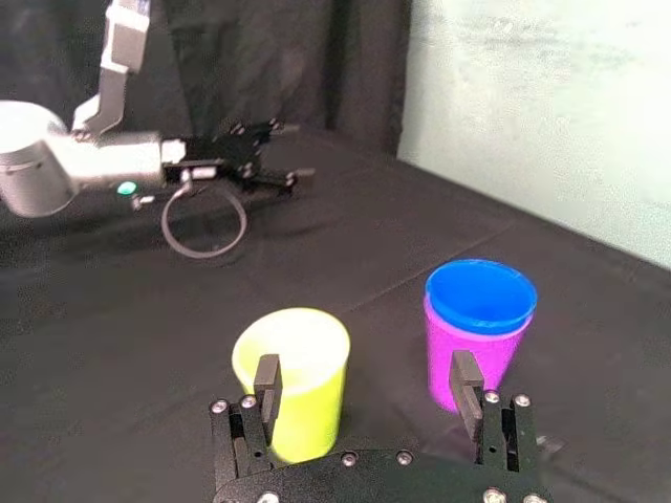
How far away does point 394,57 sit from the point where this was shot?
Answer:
84.4 centimeters or so.
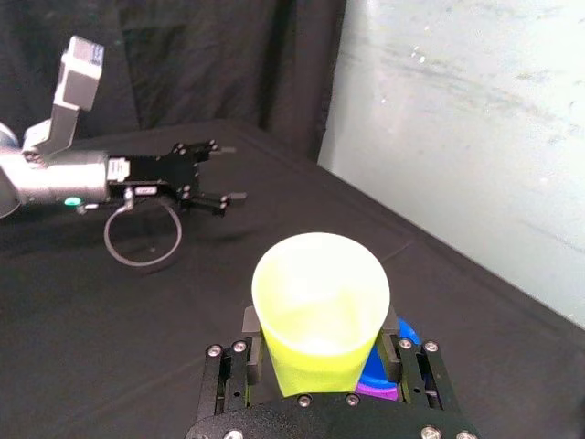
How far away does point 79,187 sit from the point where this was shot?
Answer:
36.9 centimeters or so.
